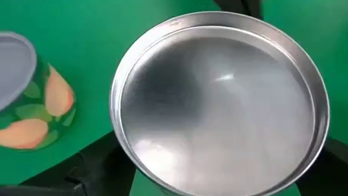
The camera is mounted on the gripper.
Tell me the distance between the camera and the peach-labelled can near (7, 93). 161 mm
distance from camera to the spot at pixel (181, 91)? 84 mm
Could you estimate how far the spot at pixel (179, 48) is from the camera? 89 mm
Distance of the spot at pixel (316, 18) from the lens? 235 mm
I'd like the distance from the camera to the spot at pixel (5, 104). 153 mm
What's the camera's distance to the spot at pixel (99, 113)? 213 mm
